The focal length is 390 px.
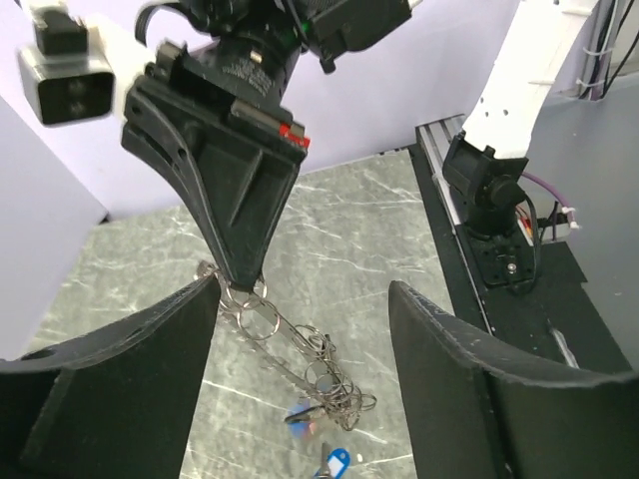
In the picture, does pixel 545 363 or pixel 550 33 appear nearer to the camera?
pixel 545 363

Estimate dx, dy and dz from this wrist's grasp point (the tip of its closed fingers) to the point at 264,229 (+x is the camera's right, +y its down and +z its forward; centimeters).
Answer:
(-2.5, -2.5, 7.4)

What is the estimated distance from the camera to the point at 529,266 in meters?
0.487

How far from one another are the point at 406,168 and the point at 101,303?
59.7cm

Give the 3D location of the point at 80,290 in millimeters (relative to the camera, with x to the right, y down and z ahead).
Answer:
(-451, 93, 734)

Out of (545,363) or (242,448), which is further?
(242,448)

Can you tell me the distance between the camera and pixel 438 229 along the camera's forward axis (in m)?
0.587

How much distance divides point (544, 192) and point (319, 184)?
37.3 cm

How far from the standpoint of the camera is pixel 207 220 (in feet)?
0.692

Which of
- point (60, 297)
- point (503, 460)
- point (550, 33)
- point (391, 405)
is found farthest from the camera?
point (60, 297)

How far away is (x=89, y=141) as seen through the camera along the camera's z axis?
0.770 meters

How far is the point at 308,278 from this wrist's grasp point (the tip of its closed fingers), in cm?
44.7

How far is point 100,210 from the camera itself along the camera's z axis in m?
0.889

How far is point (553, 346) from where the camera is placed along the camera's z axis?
1.397 feet

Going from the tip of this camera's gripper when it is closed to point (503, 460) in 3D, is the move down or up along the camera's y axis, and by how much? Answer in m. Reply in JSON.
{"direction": "down", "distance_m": 0.018}

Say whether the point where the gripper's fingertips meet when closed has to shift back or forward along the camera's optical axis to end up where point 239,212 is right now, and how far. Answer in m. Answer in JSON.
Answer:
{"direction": "forward", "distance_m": 0.068}

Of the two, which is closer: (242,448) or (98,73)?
(98,73)

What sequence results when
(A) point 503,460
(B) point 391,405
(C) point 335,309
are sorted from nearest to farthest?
1. (A) point 503,460
2. (B) point 391,405
3. (C) point 335,309

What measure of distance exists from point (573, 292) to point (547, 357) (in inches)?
3.57

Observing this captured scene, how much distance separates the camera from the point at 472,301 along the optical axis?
19.47 inches

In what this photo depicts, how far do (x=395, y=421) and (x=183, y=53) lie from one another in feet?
1.316

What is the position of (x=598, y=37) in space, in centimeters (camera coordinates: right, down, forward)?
(43.2, -31.6, 59.7)

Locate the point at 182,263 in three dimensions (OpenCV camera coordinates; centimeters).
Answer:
(-24.4, 3.9, 70.2)

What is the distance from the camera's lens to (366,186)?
2.288 ft

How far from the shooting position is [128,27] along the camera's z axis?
0.622 m

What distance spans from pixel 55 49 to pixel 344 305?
0.424 meters

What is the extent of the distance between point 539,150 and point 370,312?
1.284ft
